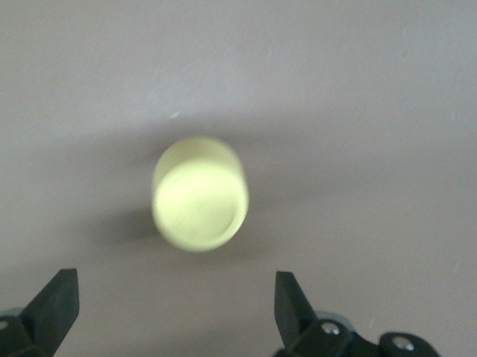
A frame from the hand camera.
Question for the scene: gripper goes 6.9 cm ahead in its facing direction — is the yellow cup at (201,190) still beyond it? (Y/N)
N

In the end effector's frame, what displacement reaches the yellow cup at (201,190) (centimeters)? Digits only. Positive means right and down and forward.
1.1, -3.5, 4.0

